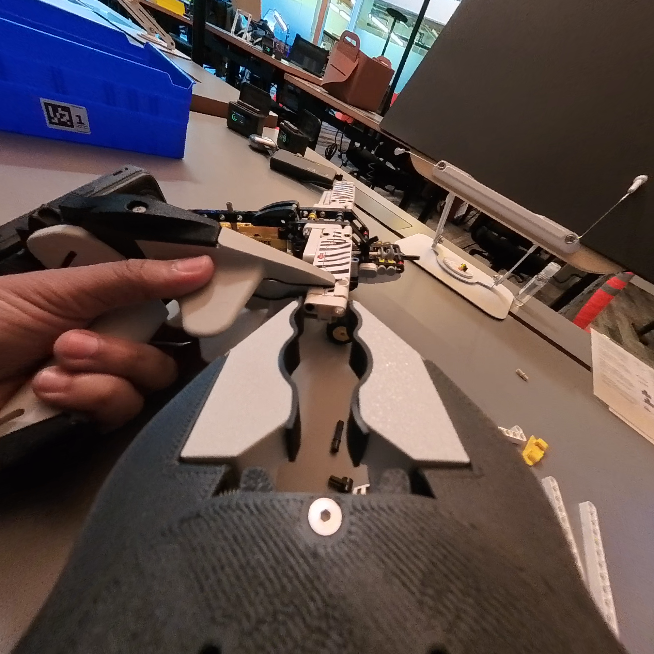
From where the camera is, is the point at (x=67, y=222) the more distant one compared to the grey tabletop at (x=442, y=318)? Format: JSON
=> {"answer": false}
What is the distance between the camera and the brick-built vehicle model at (x=329, y=244), in inches? Format: JSON
=> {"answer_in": 7.9}
camera to the point at (x=555, y=152) distance pls
Answer in inches. Format: JSON
=> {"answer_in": 13.6}
From where the camera is, is the point at (x=100, y=310) the more distant one compared to the point at (x=548, y=170)? Format: JSON
=> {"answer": false}
Does the point at (x=266, y=14) or the point at (x=631, y=52) sit farther from the camera? Format: JSON
=> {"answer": "point at (x=266, y=14)"}
